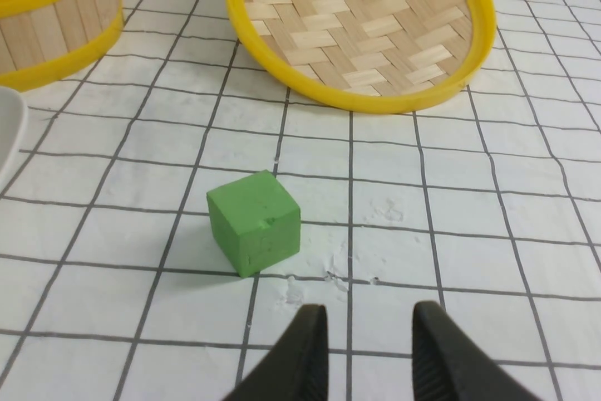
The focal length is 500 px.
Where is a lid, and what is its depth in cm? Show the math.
Position in the image: (365, 44)
Endpoints: (252, 57), (486, 57)
Apparent span = 486 - 252 = 234 px
Real span: about 18.4 cm
Distance from the camera = focal length * real span / apparent span = 500 * 18.4 / 234 = 39.3 cm
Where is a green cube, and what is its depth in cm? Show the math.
Position in the image: (254, 221)
Endpoints: (235, 180), (277, 262)
Apparent span = sqrt((277 - 235)^2 + (262 - 180)^2) = 92 px
Real span: about 4.7 cm
Distance from the camera = focal length * real span / apparent span = 500 * 4.7 / 92 = 25.5 cm
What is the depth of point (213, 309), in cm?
24.0
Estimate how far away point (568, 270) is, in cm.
28.1
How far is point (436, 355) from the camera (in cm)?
9.1
